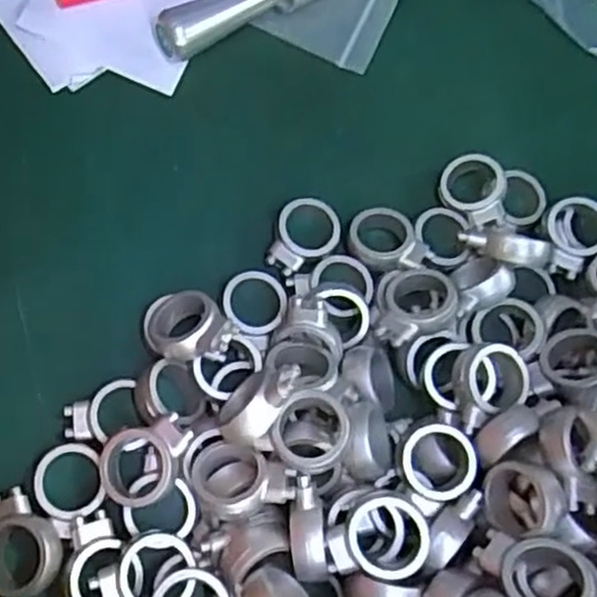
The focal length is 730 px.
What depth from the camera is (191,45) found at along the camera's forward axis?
306 mm

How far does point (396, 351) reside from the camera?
11.29 inches

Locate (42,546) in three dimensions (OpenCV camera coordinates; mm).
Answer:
(-84, 81, 234)

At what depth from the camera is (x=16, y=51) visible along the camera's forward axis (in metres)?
0.302

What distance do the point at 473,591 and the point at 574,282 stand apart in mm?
135

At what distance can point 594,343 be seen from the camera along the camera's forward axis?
0.284 meters

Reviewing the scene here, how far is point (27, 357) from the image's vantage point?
26.1cm

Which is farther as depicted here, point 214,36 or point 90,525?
point 214,36

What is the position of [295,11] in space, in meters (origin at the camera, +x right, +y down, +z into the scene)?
(-0.002, -0.132, 0.333)

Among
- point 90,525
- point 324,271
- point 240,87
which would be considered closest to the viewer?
point 90,525

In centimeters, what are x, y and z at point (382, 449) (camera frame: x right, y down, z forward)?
(2.8, 5.2, 26.2)

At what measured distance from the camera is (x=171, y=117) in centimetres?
31.1

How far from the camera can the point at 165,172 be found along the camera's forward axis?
0.982 ft

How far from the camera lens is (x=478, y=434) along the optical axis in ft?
0.862

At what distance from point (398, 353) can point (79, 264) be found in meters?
0.129

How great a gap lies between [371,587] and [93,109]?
217 mm

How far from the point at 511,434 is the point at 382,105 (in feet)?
0.508

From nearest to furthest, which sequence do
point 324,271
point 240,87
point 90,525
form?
point 90,525 → point 324,271 → point 240,87

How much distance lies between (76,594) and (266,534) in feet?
0.213

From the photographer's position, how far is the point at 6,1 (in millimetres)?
305

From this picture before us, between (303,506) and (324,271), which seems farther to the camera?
(324,271)

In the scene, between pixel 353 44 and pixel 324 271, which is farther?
pixel 353 44
